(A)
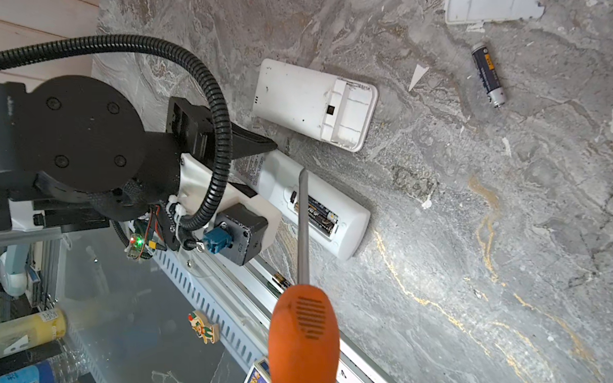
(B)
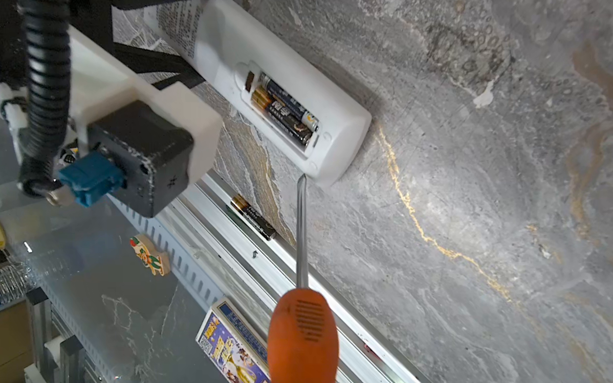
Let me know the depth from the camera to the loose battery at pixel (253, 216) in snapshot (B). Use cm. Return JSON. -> {"result_cm": 26.1}
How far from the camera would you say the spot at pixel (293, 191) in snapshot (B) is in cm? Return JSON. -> {"result_cm": 23.8}
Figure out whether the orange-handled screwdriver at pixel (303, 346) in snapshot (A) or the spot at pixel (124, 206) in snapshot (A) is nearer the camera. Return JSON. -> {"result": "orange-handled screwdriver at pixel (303, 346) in snapshot (A)"}
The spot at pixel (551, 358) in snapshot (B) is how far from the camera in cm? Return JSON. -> {"result_cm": 17.2}
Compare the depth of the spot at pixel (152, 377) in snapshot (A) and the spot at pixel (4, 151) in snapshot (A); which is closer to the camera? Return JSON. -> {"result": "spot at pixel (4, 151) in snapshot (A)"}
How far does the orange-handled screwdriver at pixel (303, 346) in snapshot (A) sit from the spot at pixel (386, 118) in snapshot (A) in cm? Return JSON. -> {"result_cm": 23.8}
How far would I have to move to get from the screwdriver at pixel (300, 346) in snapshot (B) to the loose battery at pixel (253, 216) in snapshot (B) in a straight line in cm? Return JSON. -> {"result_cm": 17.3}
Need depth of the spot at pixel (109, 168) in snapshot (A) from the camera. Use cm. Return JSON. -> {"result_cm": 18.6}
